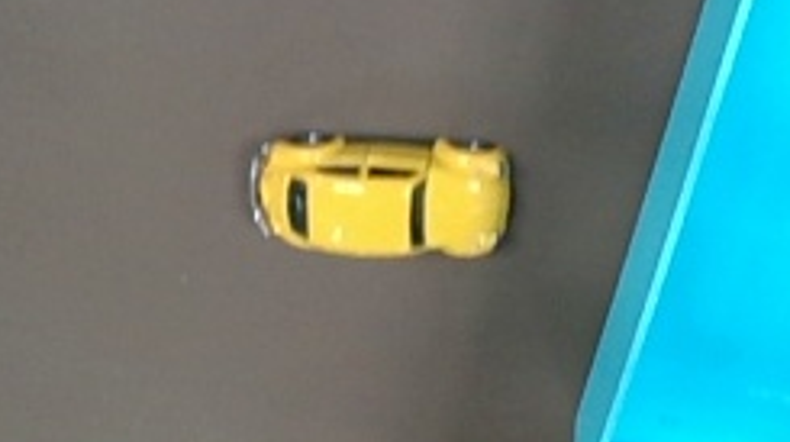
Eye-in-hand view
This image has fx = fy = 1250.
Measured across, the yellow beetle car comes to 5 centimetres.
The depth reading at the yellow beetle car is 52 centimetres.
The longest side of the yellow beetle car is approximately 11 centimetres.
